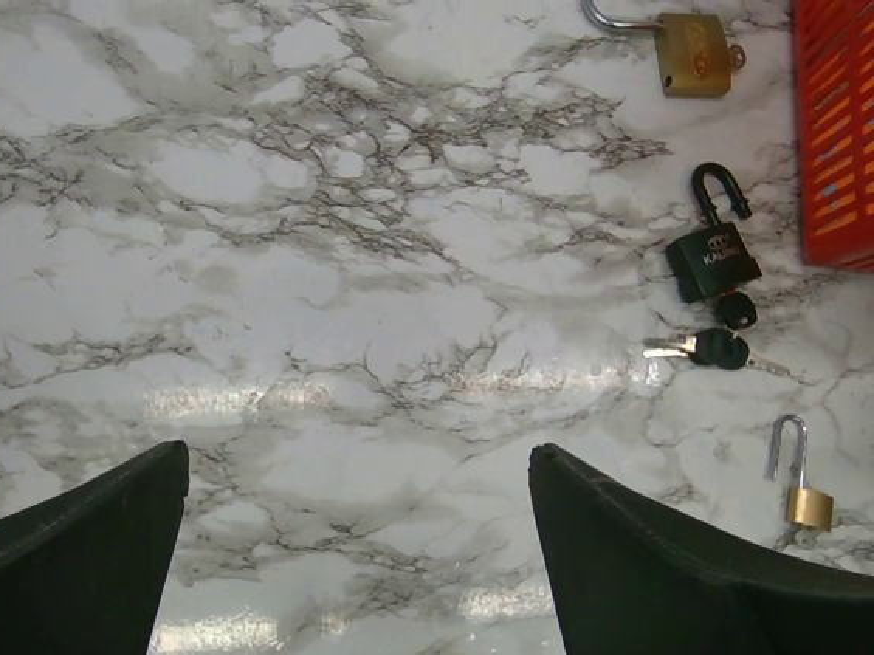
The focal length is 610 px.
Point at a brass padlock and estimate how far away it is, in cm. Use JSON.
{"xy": [809, 507], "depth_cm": 43.4}
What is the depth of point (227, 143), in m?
0.429
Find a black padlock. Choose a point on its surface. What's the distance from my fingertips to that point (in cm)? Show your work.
Where the fingertips would meet: pixel (356, 455), depth: about 14.9 cm
Black padlock: pixel (710, 262), depth: about 43.4 cm
Forward = object depth - fingertip depth = 43.4 - 14.9 = 28.5 cm
Right of the fingertips: about 24.3 cm
Down from the fingertips: about -10.3 cm
Total distance = sqrt(forward^2 + right^2 + down^2) = sqrt(28.5^2 + 24.3^2 + (-10.3)^2) = 38.8 cm
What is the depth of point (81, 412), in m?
0.392
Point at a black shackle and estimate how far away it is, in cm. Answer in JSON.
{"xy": [710, 169], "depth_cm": 46.7}
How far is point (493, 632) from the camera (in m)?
0.405
